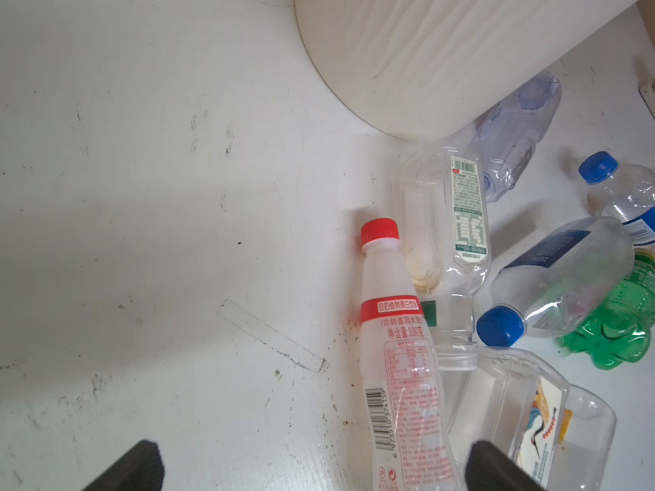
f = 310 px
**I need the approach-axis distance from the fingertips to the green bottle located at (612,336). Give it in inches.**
Approximately 6.8in.

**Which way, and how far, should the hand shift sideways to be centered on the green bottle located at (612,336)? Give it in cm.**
About 27.4cm right.

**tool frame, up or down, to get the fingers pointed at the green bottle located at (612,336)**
You'd move down.

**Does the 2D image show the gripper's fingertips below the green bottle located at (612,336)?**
Yes.

